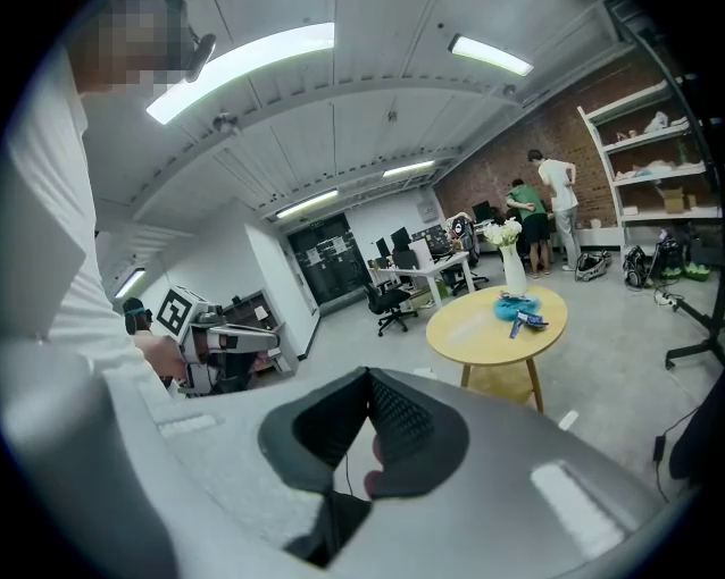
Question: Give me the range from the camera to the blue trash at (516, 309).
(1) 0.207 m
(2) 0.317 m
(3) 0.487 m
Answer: (3)

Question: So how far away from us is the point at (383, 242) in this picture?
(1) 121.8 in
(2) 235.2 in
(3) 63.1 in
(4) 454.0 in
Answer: (1)

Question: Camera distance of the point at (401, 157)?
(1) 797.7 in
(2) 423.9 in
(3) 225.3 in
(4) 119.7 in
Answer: (4)

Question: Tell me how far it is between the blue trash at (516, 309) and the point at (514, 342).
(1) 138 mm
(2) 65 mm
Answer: (1)

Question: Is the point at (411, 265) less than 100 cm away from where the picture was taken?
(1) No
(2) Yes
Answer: (1)

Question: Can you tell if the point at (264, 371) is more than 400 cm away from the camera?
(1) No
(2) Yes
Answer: (1)

